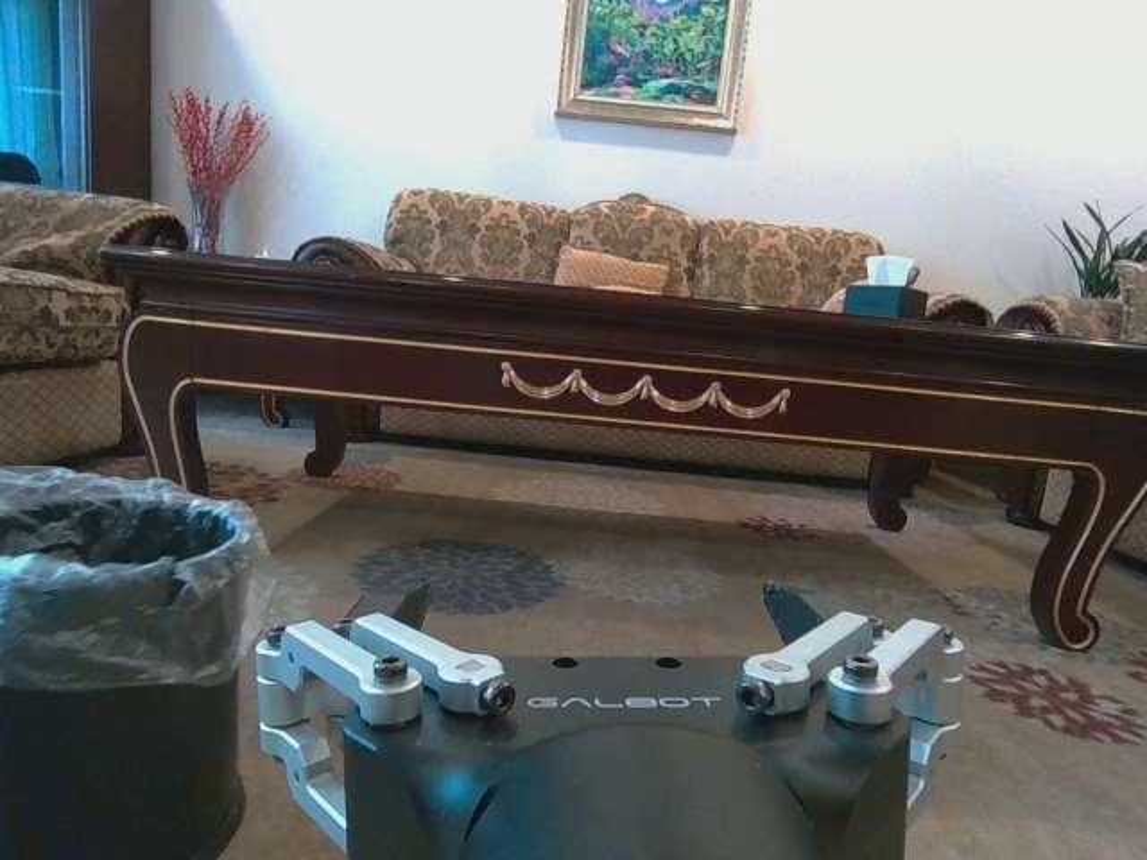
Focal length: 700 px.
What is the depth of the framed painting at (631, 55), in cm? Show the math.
Actual span ≈ 77.2 cm
Edges: (565, 50), (742, 66)
Span in pixels = √((742 − 565)² + (66 − 50)²) = 178 px
Depth = focal length × actual span / span in pixels = 700 × 77.2 / 178 = 303.6 cm
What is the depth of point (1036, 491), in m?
2.01
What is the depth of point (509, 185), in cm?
313.9
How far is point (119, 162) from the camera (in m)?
2.94
